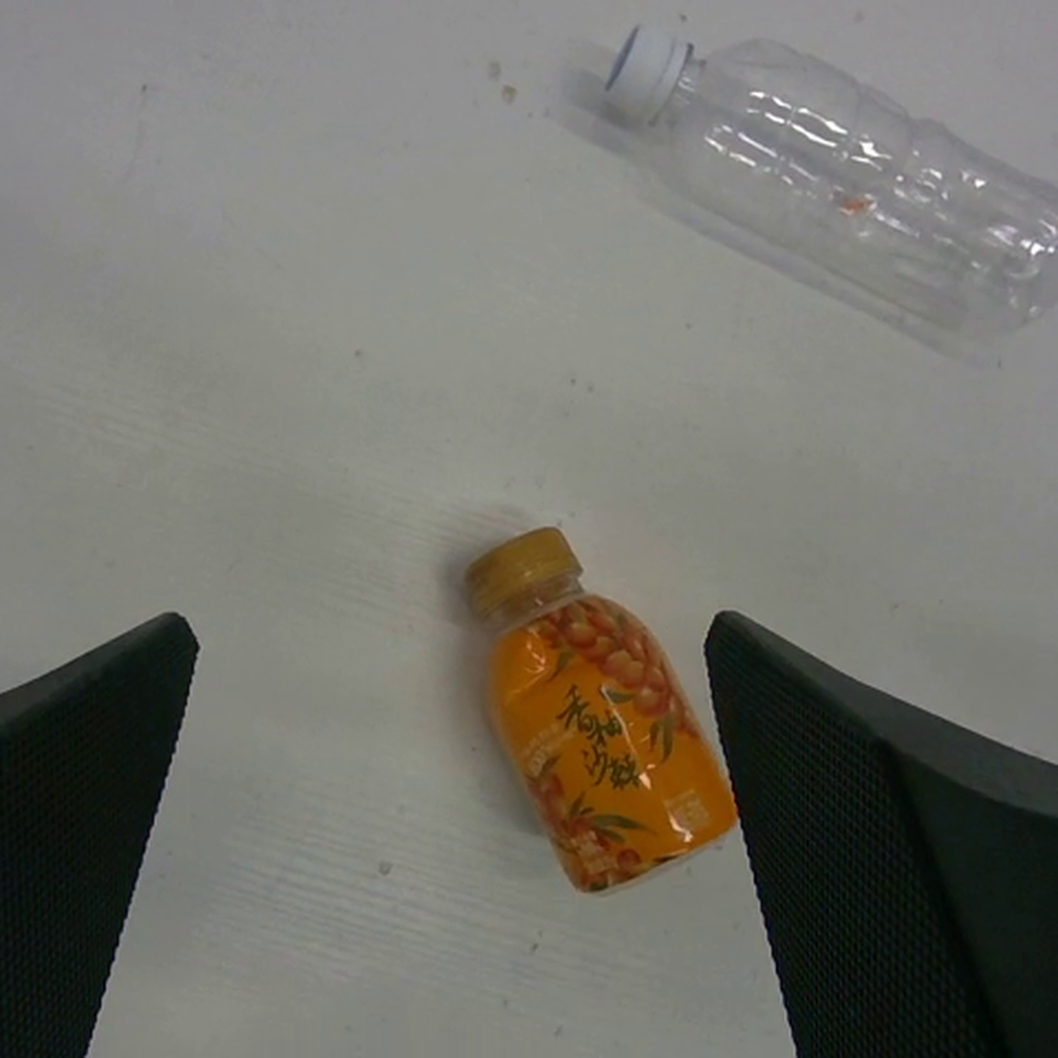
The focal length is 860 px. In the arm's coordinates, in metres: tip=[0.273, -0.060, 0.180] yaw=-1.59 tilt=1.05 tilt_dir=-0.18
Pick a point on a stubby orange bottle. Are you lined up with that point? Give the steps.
Stubby orange bottle: pixel (602, 748)
Where the gripper would land if lowered vertically: (330, 687)
Gap right in the picture ≈ 0.077 m
Gap up in the picture ≈ -0.019 m
Picture right, in the arm's axes = (cos(yaw), sin(yaw)) = (cos(-1.59), sin(-1.59)) = (-0.019, -1.000)
Picture up, in the arm's axes = (-sin(yaw), cos(yaw)) = (1.000, -0.019)
Move = gap right · picture right + gap up · picture up = 0.077 · (-0.019, -1.000) + (-0.019) · (1.000, -0.019) = (-0.020, -0.077) m
Target = tip + move = (0.273, -0.060) + (-0.020, -0.077) = (0.253, -0.137) m
Length of the move = √((-0.020)² + (-0.077)²) = 0.080 m
Lined up (within 0.02 m)? 0.080 ≥ 0.02, so no
